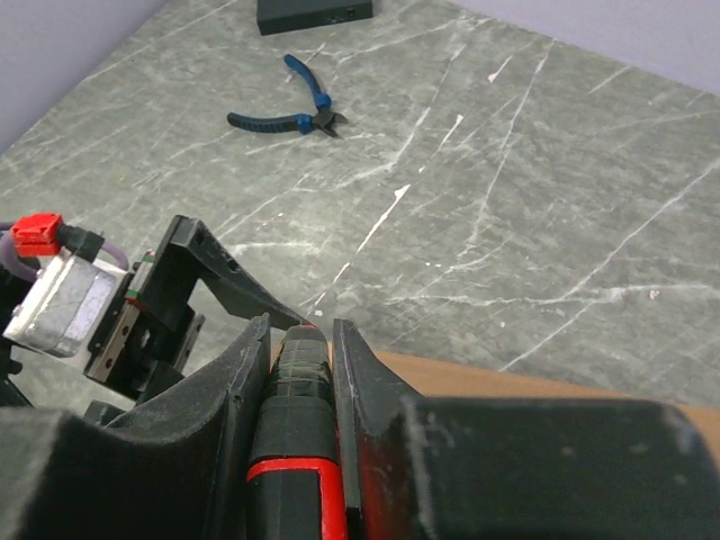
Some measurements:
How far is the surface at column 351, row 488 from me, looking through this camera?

3.5 inches.

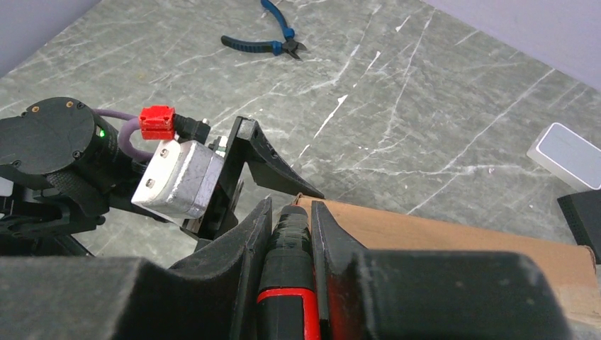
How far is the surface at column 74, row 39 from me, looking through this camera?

21.9 inches.

